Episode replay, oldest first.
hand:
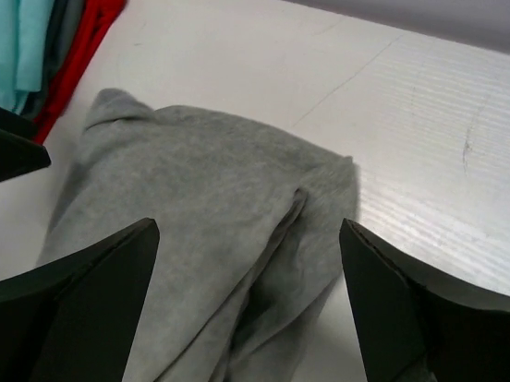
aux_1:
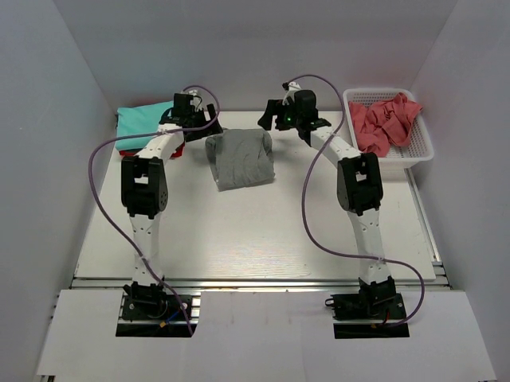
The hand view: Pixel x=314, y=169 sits 25.5 centimetres from the camera.
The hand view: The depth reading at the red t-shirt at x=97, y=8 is 37.8 centimetres.
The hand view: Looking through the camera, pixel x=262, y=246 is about 22.3 centimetres away.
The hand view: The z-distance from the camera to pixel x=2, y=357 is 6.2 centimetres.
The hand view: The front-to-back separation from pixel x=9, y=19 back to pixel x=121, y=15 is 5.3 centimetres.
